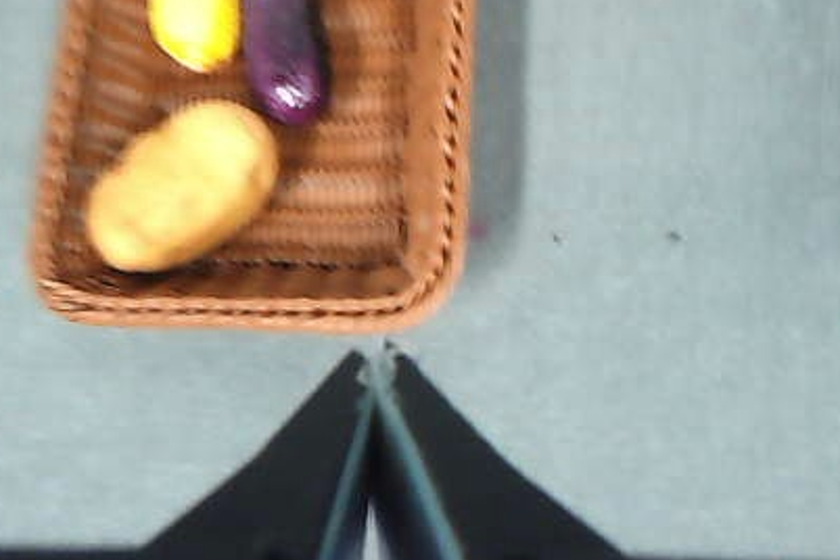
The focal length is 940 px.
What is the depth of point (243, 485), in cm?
9.0
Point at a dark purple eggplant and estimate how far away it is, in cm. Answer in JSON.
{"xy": [283, 51], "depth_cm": 43.0}
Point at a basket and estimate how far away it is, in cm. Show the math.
Pixel: (354, 249)
Edge pixels: (66, 16), (471, 33)
Size in pixels = √((471 - 66)² + (33 - 16)²) = 405 px
Physical size ≈ 18.8 cm
Distance = focal length × physical size / size in pixels = 940 × 18.8 / 405 = 43.6 cm
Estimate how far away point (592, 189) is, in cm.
44.1
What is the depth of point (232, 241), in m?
0.457
